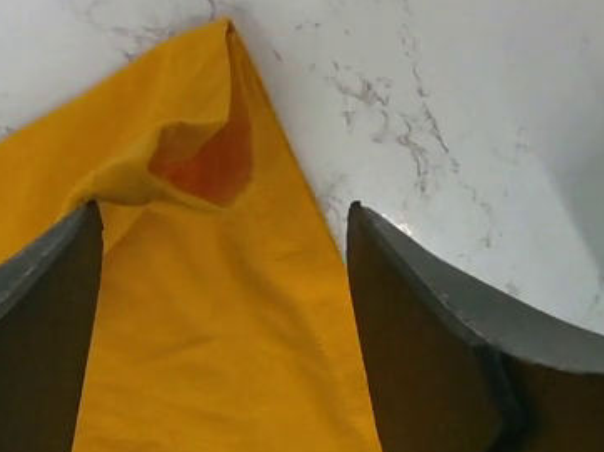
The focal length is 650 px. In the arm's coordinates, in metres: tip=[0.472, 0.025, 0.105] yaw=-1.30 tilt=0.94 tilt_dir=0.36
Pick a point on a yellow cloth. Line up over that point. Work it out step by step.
Yellow cloth: pixel (226, 412)
Where the gripper would land: (252, 206)
Gap right in the picture: about -0.010 m
Gap up in the picture: about -0.074 m
Picture right, in the arm's axes = (cos(yaw), sin(yaw)) = (cos(-1.30), sin(-1.30)) = (0.267, -0.964)
Picture up, in the arm's axes = (-sin(yaw), cos(yaw)) = (0.964, 0.267)
Move = gap right * picture right + gap up * picture up = -0.010 * (0.267, -0.964) + (-0.074) * (0.964, 0.267) = (-0.074, -0.010) m
New position = tip + move = (0.472, 0.025) + (-0.074, -0.010) = (0.398, 0.015) m
Length of the move = sqrt((-0.074)^2 + (-0.010)^2) = 0.075 m
Already lined up (within 0.02 m)? 0.075 >= 0.02, so no
